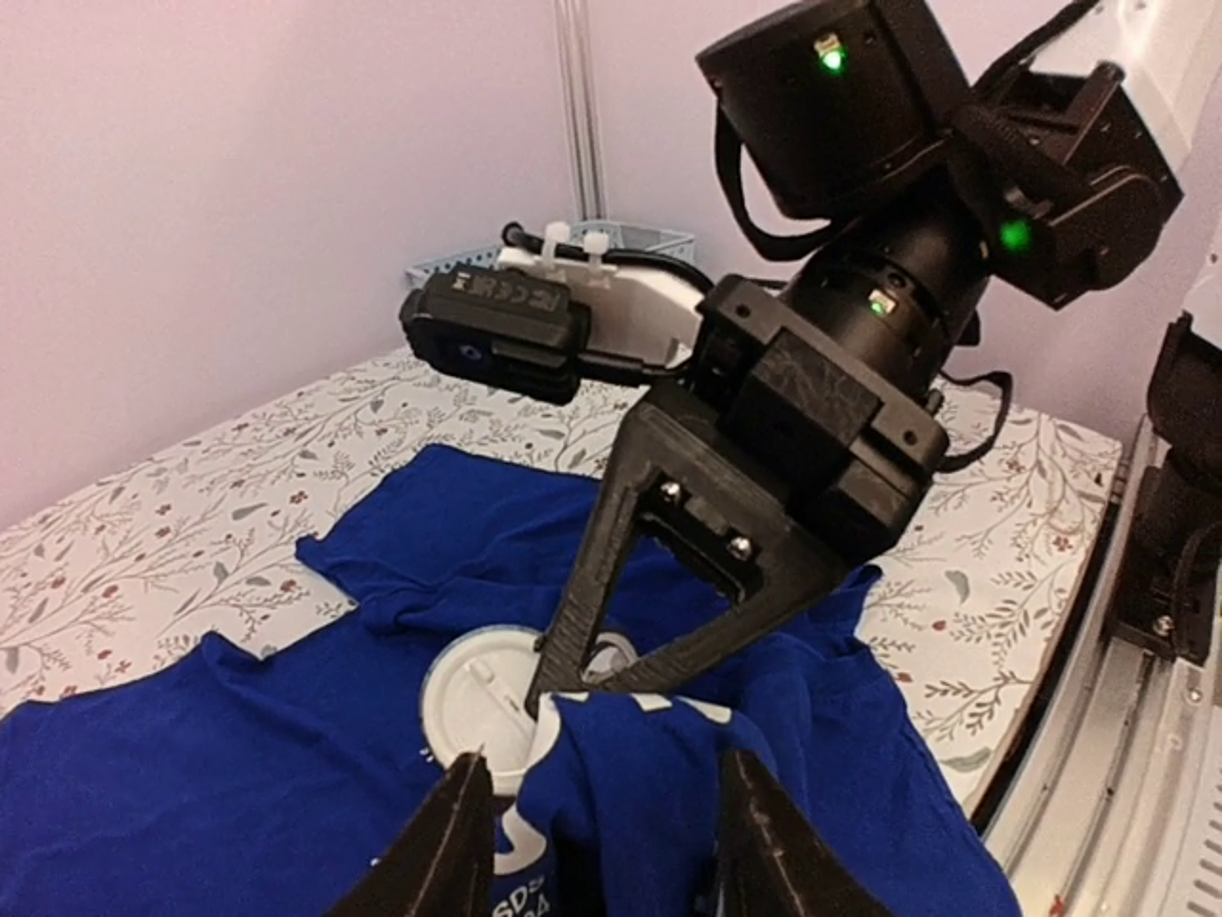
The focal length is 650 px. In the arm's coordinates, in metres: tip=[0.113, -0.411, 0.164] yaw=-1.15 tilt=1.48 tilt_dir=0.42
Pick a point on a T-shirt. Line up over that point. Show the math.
T-shirt: pixel (235, 782)
Spot straight below the gripper: (617, 861)
Error right in the picture ≈ -0.189 m
Error up in the picture ≈ 0.081 m
Picture right, in the arm's axes = (cos(yaw), sin(yaw)) = (cos(-1.15), sin(-1.15)) = (0.408, -0.913)
Picture up, in the arm's axes = (-sin(yaw), cos(yaw)) = (0.913, 0.408)
Move = error right · picture right + error up · picture up = -0.189 · (0.408, -0.913) + 0.081 · (0.913, 0.408) = (-0.003, 0.206) m
New position = tip + move = (0.113, -0.411) + (-0.003, 0.206) = (0.110, -0.205) m
Distance to move = √((-0.003)² + 0.206²) = 0.206 m
Already lined up (within 0.02 m)? 0.206 ≥ 0.02, so no
